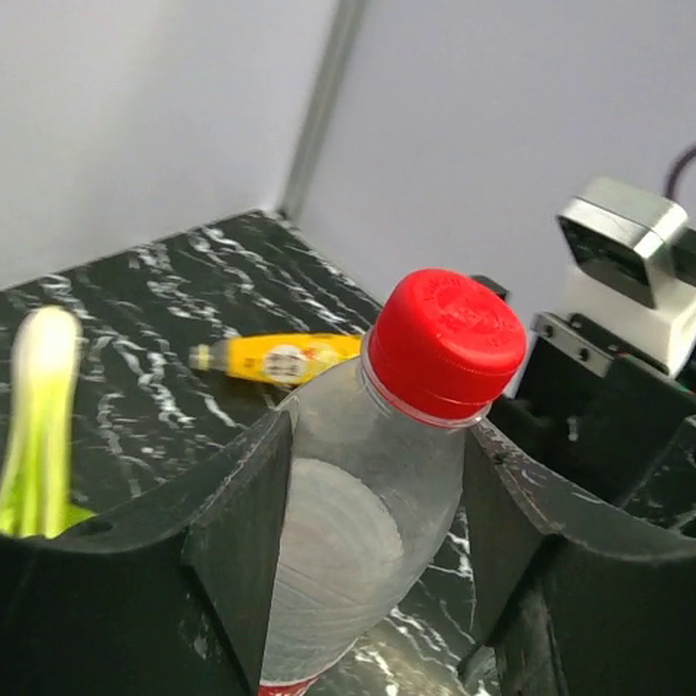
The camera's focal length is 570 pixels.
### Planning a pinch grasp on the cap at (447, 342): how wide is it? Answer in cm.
3

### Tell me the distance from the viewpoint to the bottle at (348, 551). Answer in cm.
14

